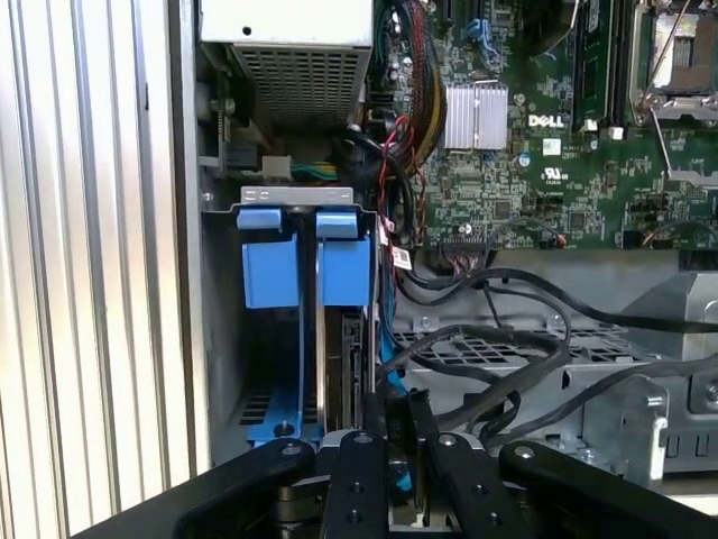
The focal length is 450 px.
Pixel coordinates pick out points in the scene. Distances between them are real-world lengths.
Euclidean the point at 160,396–the point at 267,276 - 8 in
closer: the point at 103,202 or the point at 361,266 - the point at 361,266
the disk seen at 346,275 distance to camera - 7 in
estimated depth of the point at 160,396 - 13 in
proximity winner the point at 62,67 vs the point at 294,60 - the point at 294,60
farther object (the point at 267,276 | the point at 158,337) - the point at 158,337
